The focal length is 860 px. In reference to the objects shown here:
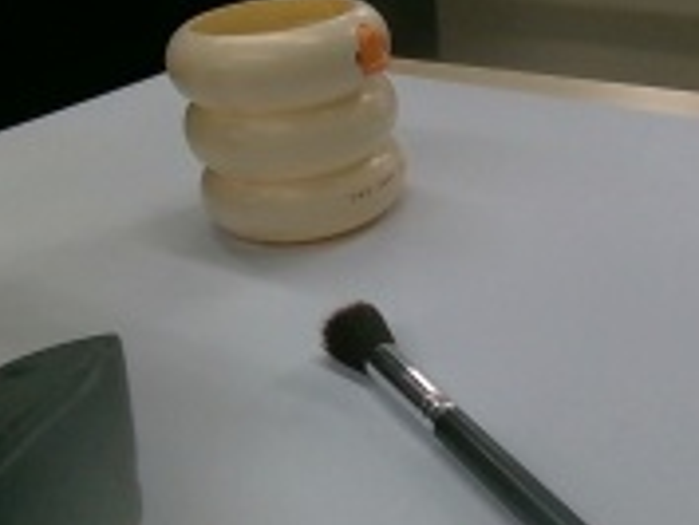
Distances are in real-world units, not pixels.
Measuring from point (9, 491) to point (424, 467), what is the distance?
0.674ft

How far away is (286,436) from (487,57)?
5.399 feet

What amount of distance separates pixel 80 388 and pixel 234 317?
0.288 metres

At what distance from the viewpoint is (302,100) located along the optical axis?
382 millimetres

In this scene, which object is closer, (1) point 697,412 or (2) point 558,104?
(1) point 697,412

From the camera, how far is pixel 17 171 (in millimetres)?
580

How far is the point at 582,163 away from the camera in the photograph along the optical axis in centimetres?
45.1

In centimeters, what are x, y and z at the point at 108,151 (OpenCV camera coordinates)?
(-15.2, -7.1, 58.5)

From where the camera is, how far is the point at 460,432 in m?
0.258

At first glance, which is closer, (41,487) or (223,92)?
(41,487)

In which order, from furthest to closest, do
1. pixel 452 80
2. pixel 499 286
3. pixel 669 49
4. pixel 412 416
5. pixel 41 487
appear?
pixel 669 49 → pixel 452 80 → pixel 499 286 → pixel 412 416 → pixel 41 487

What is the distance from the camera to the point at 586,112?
519 millimetres

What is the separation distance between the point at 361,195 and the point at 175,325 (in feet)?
0.344

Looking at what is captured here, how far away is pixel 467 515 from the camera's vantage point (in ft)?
0.795

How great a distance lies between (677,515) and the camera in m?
0.226

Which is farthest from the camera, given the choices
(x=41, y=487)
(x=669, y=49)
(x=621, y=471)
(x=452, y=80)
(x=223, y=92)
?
(x=669, y=49)

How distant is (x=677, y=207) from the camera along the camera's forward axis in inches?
15.36

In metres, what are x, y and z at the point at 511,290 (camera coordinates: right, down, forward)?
(0.067, 0.011, 0.349)

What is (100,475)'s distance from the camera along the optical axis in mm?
84

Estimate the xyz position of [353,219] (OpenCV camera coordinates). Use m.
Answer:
(0.003, -0.020, 0.411)

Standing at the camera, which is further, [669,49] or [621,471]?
[669,49]

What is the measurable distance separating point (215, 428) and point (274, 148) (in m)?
0.140

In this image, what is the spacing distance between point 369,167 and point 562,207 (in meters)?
0.095
